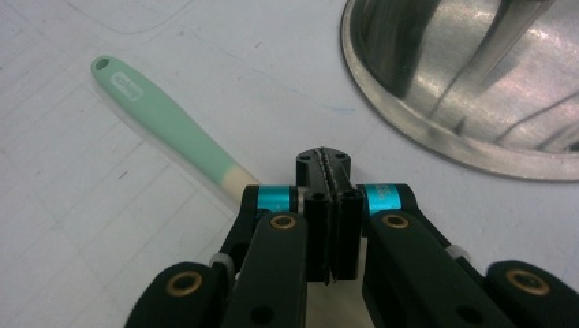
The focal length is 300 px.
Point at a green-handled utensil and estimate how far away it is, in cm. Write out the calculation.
Position in the image: (144, 100)
Edge pixels: (160, 140), (184, 112)
Apparent span = sqrt((184 - 160)^2 + (140 - 112)^2) = 37 px
True span ≈ 1.6 cm
Depth = focal length * true span / apparent span = 300 * 1.6 / 37 = 13.0 cm
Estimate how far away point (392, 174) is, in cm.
10.6
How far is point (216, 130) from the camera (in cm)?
12.6
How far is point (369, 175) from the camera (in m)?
0.107
